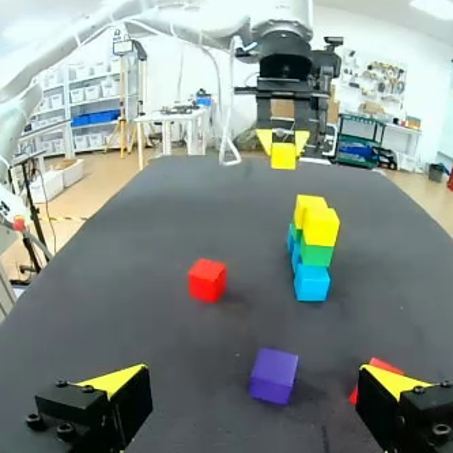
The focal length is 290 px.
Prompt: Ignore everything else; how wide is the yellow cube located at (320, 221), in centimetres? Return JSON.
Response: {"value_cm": 3.5}

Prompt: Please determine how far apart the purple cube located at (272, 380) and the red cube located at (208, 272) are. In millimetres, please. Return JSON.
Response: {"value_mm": 134}

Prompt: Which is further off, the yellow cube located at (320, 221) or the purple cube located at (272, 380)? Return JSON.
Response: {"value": "yellow cube"}

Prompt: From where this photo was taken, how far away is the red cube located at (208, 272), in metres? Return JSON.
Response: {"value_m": 0.282}

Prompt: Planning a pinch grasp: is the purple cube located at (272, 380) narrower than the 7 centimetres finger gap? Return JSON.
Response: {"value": true}

